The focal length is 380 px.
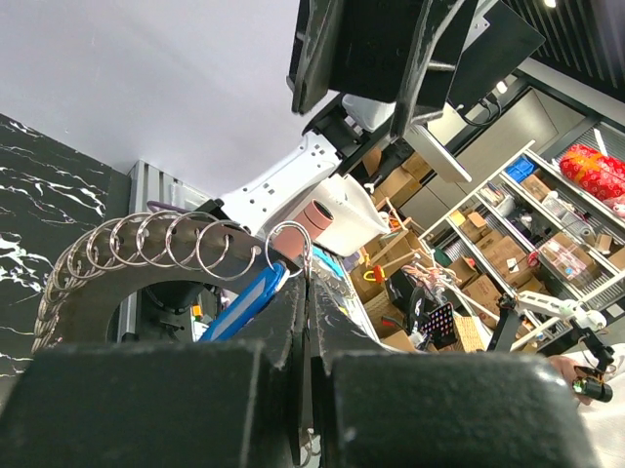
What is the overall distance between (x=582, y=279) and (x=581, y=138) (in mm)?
1584

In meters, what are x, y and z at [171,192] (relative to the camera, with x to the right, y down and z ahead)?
(-0.262, -0.083, 0.697)

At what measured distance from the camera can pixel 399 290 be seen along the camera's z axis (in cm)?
274.5

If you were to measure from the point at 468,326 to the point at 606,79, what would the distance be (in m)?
2.943

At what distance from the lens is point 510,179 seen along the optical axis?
13.889 feet

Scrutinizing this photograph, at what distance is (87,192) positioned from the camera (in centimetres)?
54.0

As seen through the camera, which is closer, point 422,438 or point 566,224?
point 422,438

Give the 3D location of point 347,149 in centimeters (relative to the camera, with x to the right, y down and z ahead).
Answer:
(4.7, -12.5, 54.3)

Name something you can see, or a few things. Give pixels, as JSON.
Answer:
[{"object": "thin wire keyring", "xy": [306, 255]}]

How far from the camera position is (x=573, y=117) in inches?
161.68

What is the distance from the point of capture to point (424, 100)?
0.196 m

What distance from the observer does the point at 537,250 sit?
3.783 metres

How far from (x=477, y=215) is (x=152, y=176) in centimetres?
429.6

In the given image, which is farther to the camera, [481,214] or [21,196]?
[481,214]

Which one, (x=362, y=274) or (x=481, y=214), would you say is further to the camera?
(x=481, y=214)

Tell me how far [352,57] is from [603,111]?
15.613 ft

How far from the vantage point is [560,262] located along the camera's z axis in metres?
3.614

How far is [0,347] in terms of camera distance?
12.86 inches
